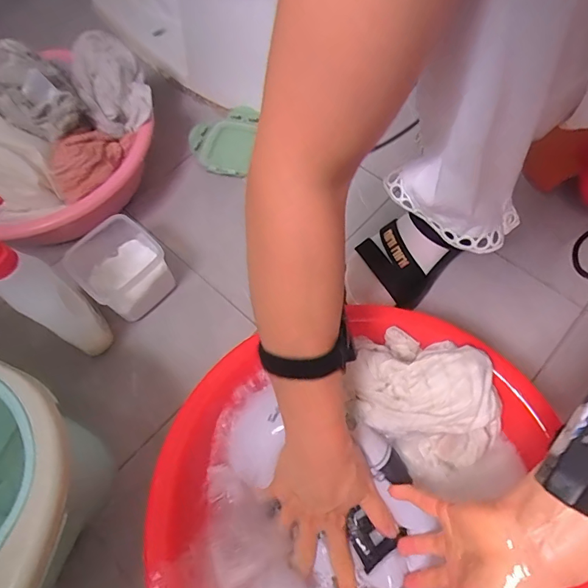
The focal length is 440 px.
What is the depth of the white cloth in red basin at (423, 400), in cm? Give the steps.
Endpoints: (354, 400), (500, 401)
True span ≈ 14.3 cm
Apparent span = √((500 - 354)² + (401 - 400)²) = 146 px
Depth = focal length × true span / apparent span = 440 × 14.3 / 146 = 43.1 cm
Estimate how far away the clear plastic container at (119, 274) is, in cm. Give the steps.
Endpoints: (90, 232), (158, 305)
True span ≈ 13.2 cm
Apparent span = √((158 - 90)² + (305 - 232)²) = 100 px
Depth = focal length × true span / apparent span = 440 × 13.2 / 100 = 58.1 cm
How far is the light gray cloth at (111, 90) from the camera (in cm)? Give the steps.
Endpoints: (86, 31), (133, 132)
True span ≈ 15.5 cm
Apparent span = √((133 - 86)² + (132 - 31)²) = 111 px
Depth = focal length × true span / apparent span = 440 × 15.5 / 111 = 61.4 cm
